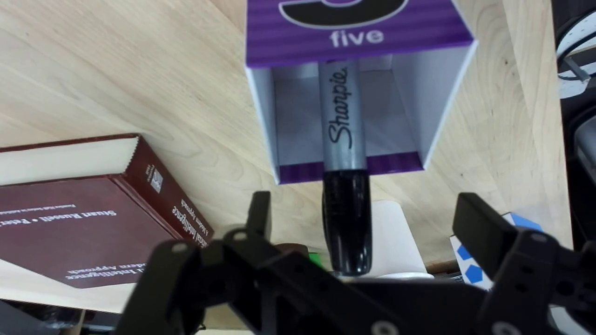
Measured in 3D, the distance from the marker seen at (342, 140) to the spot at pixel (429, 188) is 25 cm.
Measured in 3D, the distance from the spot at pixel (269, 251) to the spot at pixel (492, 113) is 24 cm.
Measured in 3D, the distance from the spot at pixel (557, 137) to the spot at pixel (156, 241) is 39 cm.
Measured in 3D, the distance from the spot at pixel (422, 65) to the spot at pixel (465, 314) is 12 cm.
